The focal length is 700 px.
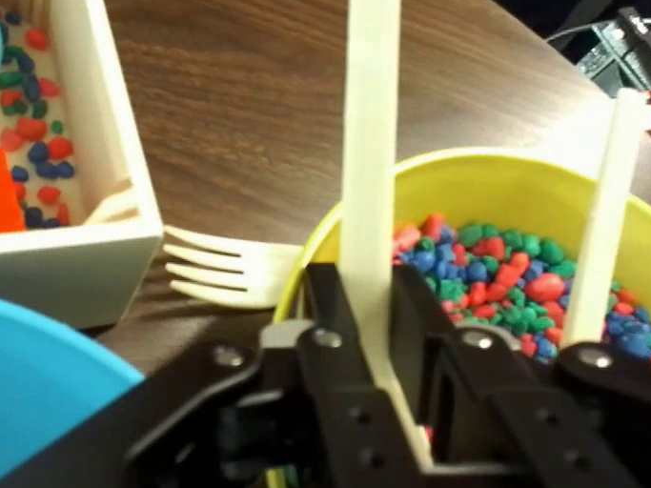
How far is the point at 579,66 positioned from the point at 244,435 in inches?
23.18

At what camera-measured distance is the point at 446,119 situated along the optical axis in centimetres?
31.5

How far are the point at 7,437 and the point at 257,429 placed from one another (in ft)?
0.228

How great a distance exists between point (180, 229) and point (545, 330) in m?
0.125

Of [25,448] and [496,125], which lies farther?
[496,125]

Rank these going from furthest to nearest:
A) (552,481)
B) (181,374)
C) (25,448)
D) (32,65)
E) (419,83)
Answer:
(419,83), (32,65), (25,448), (181,374), (552,481)

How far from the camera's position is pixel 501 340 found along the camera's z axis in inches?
5.27

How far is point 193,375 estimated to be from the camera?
0.373 feet

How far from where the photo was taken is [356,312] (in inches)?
6.35

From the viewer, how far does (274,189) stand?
25.9 cm

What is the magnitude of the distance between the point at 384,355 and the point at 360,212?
0.034m

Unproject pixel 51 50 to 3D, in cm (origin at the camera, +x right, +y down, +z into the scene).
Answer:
(-9.7, -6.9, 23.7)

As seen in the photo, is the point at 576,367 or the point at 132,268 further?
the point at 132,268

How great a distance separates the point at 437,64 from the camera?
331mm

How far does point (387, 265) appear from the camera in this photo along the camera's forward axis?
0.529 ft

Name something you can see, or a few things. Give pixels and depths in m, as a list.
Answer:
- white spoon (370, 108): 0.155 m

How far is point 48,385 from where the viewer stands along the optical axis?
5.57 inches

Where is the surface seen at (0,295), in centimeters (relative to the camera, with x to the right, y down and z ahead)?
(-7.9, 1.3, 16.2)
